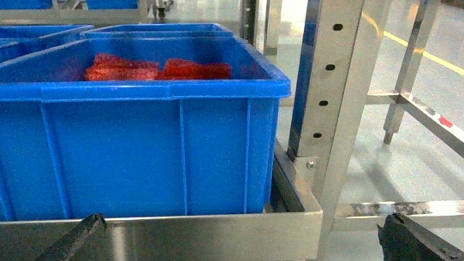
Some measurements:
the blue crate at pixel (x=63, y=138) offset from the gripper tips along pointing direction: 8.6in
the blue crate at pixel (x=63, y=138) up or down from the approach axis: down
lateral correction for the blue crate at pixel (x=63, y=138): left
